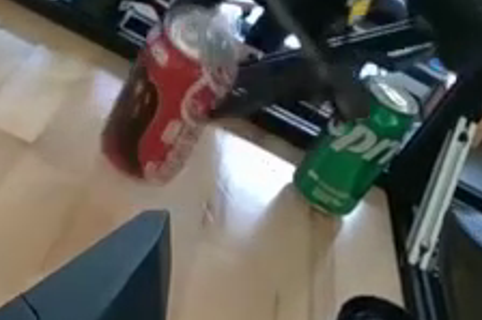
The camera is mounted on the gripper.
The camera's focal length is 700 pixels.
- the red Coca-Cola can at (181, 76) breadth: 6.2 centimeters
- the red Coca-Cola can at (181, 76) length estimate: 13.4 centimeters
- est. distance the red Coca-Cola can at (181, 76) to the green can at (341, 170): 20.1 centimeters
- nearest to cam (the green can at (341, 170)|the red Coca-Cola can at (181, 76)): The red Coca-Cola can
